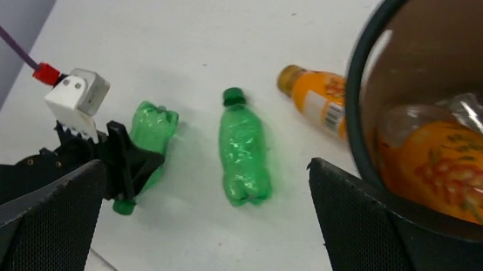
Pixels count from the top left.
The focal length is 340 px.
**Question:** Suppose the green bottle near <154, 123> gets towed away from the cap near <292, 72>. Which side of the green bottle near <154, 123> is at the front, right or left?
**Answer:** left

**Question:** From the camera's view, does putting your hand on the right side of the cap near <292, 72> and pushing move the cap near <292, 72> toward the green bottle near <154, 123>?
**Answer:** yes

